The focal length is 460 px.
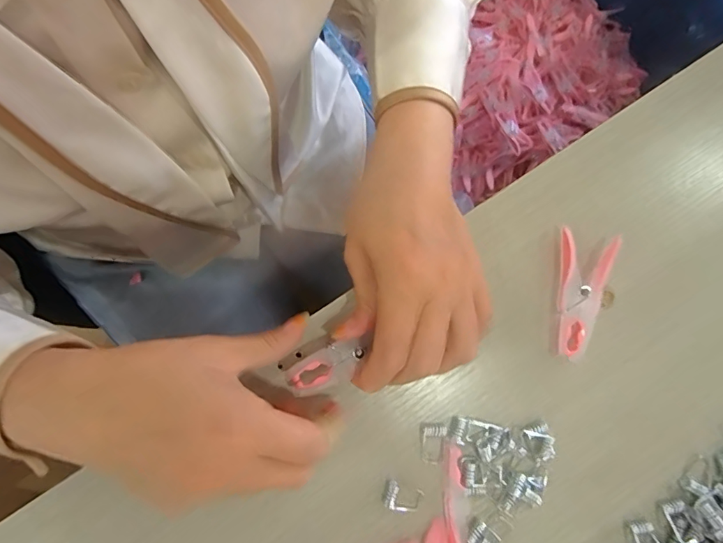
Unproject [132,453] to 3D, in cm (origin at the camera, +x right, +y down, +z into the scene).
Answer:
(-10.5, 8.3, 20.5)

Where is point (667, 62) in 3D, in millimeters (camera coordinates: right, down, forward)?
(572, -392, 880)

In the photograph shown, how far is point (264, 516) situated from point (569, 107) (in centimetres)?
78.2

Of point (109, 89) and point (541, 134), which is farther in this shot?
point (541, 134)

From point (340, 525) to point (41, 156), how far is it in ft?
0.859

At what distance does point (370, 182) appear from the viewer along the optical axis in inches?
10.09

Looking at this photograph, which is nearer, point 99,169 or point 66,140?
point 66,140

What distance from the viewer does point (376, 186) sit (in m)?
0.254

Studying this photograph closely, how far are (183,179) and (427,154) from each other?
147 millimetres

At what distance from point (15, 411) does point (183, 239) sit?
0.163m

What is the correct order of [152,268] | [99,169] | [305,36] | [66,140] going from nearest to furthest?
[66,140] → [99,169] → [305,36] → [152,268]

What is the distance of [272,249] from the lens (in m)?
0.514

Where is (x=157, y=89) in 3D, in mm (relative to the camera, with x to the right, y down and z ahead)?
(-105, -93, 228)

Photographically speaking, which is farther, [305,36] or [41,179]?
[305,36]

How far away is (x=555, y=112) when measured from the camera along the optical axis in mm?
801

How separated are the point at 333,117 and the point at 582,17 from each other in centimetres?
67.3

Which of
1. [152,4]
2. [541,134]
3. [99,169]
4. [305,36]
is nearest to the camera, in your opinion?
[152,4]

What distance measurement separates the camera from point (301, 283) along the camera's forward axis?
0.514m

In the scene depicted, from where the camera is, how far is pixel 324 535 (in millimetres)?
279

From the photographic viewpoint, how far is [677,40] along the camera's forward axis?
85.1 centimetres

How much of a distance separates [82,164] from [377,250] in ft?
0.516

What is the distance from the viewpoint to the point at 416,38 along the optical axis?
0.888 ft

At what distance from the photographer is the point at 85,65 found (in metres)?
0.194
